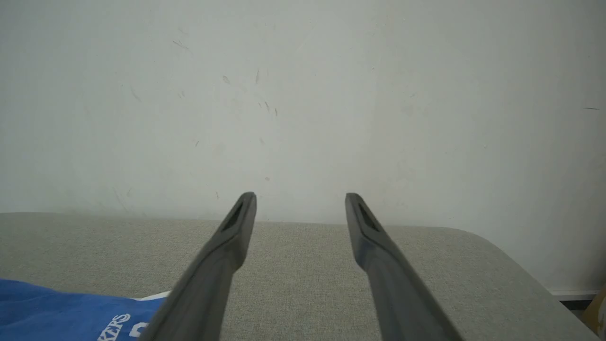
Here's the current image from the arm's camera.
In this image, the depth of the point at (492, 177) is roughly 0.502 m.
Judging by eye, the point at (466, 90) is 0.436 m from the camera.
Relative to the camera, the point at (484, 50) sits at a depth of 0.407 m.
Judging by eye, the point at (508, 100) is 0.436 m from the camera.
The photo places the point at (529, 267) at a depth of 0.589 m.
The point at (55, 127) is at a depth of 0.520 m.
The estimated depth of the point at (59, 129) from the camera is 0.521 m.
